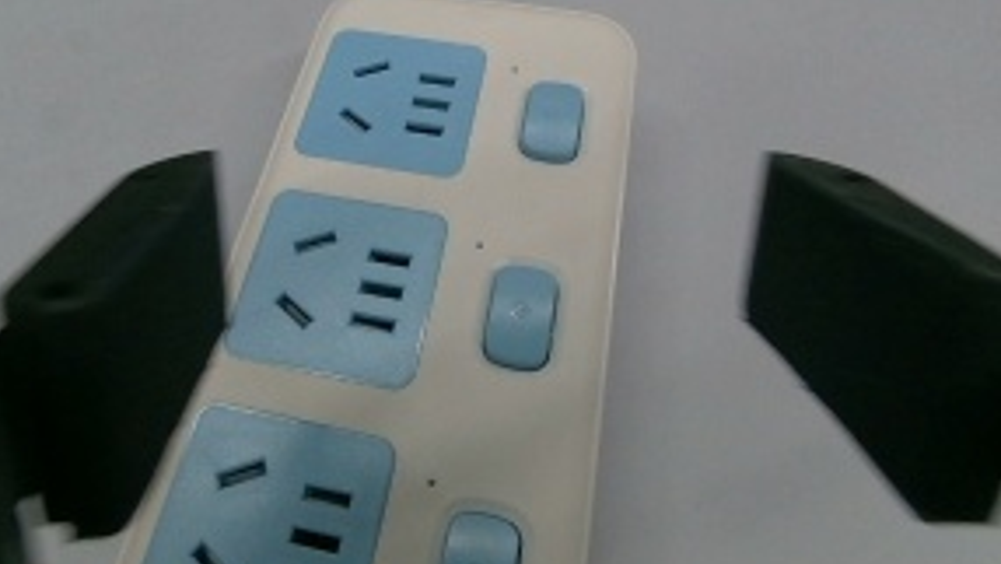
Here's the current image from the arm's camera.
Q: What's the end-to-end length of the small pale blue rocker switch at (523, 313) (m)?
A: 0.018 meters
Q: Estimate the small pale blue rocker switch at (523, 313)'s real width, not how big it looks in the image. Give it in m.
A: 0.012 meters
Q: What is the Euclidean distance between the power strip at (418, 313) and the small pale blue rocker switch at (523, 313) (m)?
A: 0.018 meters
